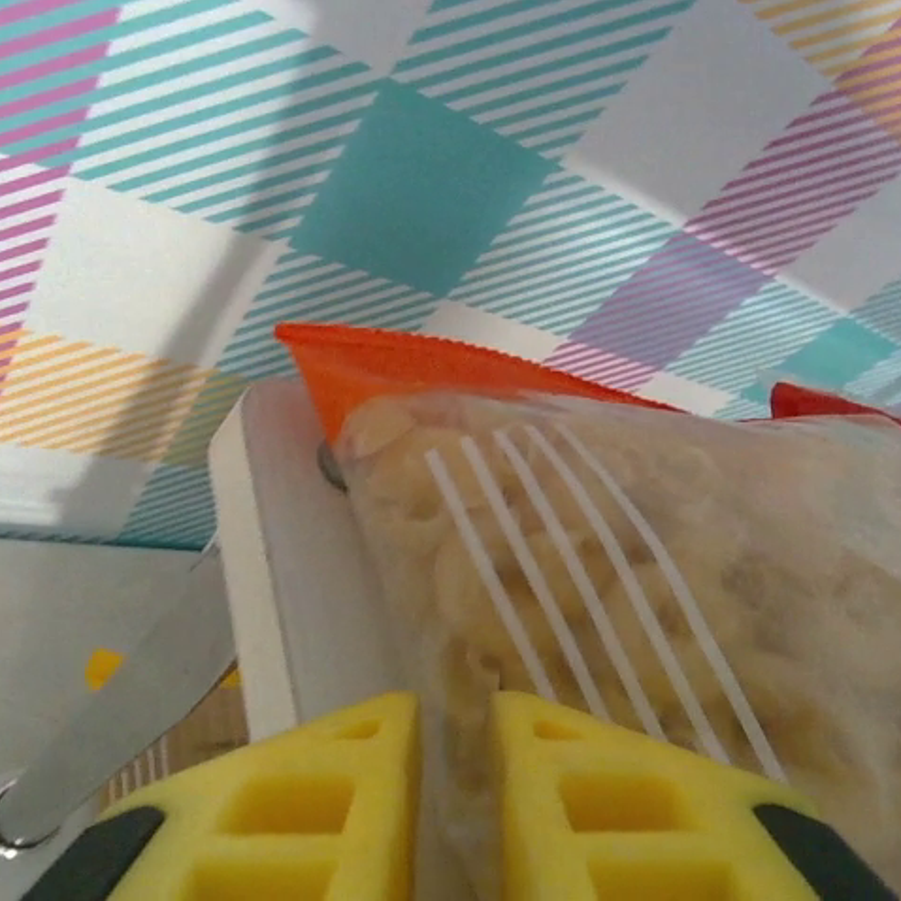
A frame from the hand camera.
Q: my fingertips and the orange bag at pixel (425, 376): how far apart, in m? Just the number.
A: 0.079
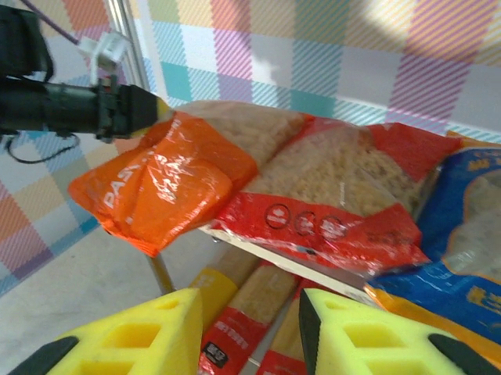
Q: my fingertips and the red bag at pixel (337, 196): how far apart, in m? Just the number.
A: 0.181
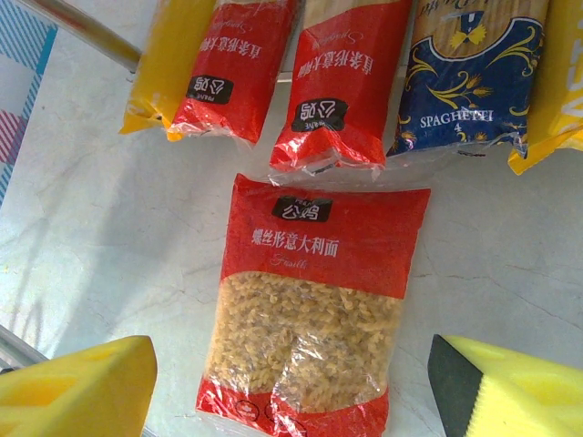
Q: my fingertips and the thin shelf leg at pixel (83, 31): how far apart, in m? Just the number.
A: 0.361
